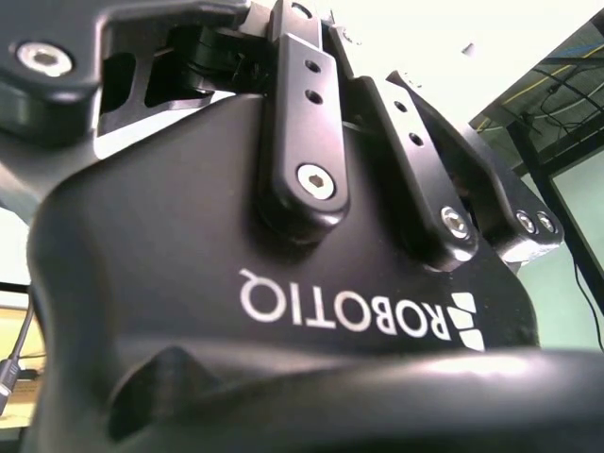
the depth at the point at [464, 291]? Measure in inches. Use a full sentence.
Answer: From where the picture was taken, the point at [464, 291] is about 3.4 inches away.
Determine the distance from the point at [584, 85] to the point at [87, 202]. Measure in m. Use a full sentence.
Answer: The distance of the point at [584, 85] from the point at [87, 202] is about 1.496 meters.
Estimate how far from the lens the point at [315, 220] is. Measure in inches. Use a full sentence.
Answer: The point at [315, 220] has a depth from the camera of 2.8 inches.
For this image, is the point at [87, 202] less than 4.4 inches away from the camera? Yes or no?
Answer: Yes.
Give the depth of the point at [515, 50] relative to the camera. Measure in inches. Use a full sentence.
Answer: The distance from the camera to the point at [515, 50] is 7.9 inches.
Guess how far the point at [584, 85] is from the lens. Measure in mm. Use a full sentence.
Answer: Seen from the camera, the point at [584, 85] lies at a depth of 1154 millimeters.
